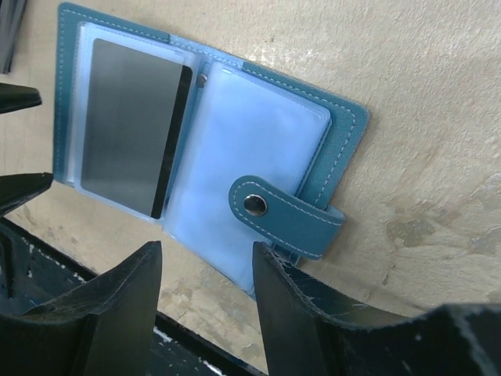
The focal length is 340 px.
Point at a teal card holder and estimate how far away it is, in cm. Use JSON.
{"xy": [266, 140], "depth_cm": 14.3}
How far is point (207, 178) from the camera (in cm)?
16.6
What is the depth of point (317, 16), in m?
0.131
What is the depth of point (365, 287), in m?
0.143
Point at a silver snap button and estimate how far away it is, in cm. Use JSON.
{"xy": [255, 204], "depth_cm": 13.8}
